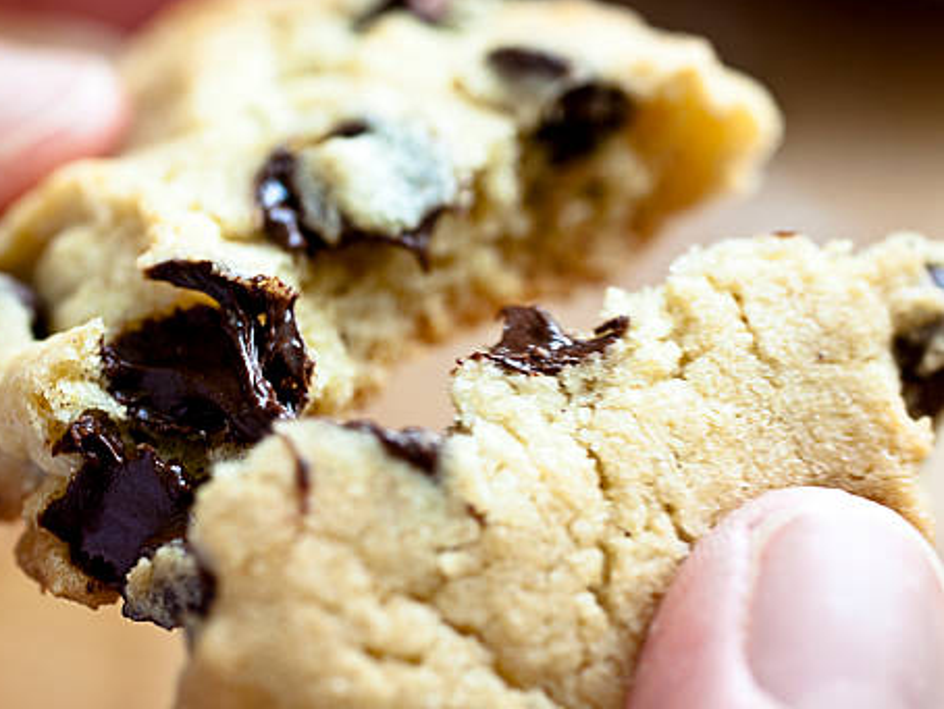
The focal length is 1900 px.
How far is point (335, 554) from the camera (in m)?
0.10
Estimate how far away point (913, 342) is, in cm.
11.2
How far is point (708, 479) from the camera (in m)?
0.11
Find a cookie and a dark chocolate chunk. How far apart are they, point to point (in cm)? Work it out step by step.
Cookie: at (256, 248), depth ≈ 11.7 cm
Dark chocolate chunk: at (213, 358), depth ≈ 11.0 cm
Offset in the image plane ≈ 0.7 cm
Depth offset = 11.7 - 11.0 = 0.7 cm
Total distance = √(offset in the image plane² + depth offset²) = √(0.7² + 0.7²) = 1.0 cm
